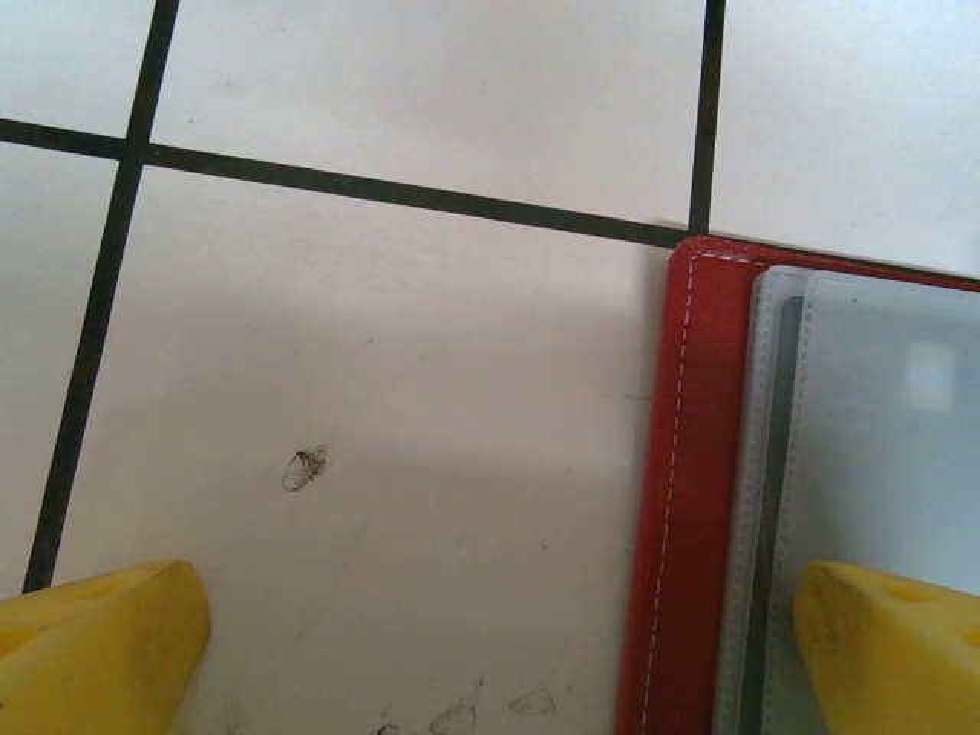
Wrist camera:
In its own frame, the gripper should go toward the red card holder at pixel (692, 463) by 33 mm right and 14 mm up.
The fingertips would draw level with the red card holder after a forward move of 14 mm.
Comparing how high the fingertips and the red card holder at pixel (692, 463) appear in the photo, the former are lower.
